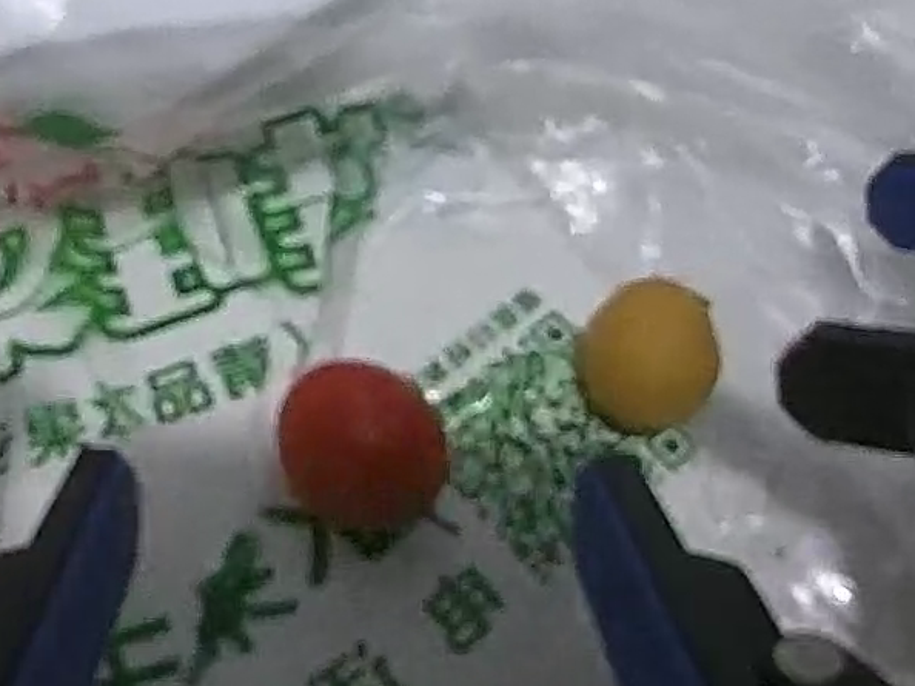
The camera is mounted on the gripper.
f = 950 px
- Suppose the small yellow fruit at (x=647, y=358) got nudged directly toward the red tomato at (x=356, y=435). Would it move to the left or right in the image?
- left
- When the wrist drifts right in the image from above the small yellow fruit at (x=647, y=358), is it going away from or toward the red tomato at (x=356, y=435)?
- away from
